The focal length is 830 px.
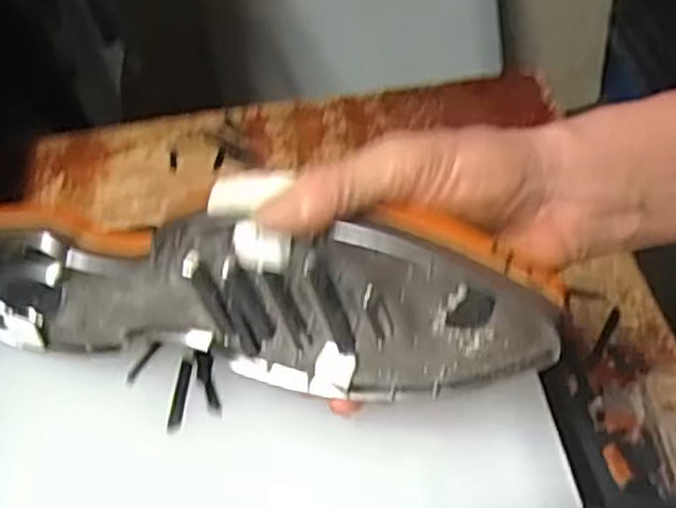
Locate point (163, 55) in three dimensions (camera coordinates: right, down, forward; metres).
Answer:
(-0.428, -0.487, 2.032)

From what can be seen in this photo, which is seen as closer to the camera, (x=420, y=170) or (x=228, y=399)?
(x=420, y=170)

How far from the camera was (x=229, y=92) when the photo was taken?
2.071 metres

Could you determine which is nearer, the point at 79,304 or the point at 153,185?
the point at 79,304

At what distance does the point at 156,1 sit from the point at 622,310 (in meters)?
1.687

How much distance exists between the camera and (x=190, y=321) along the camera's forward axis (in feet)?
1.255

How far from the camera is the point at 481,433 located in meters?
0.384

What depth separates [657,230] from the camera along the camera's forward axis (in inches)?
13.49

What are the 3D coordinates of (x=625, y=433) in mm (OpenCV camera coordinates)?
(147, 92, 423)

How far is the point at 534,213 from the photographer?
0.324m

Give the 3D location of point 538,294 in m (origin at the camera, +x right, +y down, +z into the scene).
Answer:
(0.073, 0.015, 0.302)

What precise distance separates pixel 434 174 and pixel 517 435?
5.58 inches

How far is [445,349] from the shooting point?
33.1cm

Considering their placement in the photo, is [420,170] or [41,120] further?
[41,120]

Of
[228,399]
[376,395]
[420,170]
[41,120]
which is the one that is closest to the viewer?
[420,170]

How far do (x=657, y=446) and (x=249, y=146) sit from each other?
340 millimetres

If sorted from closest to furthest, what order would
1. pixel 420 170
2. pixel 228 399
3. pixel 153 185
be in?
pixel 420 170 < pixel 228 399 < pixel 153 185

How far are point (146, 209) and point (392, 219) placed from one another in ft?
0.991

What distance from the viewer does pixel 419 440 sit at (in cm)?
39.4

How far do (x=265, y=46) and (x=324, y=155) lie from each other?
1.447 metres

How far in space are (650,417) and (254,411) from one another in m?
0.197

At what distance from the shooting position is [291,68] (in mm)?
2020

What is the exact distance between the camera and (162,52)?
6.624 ft
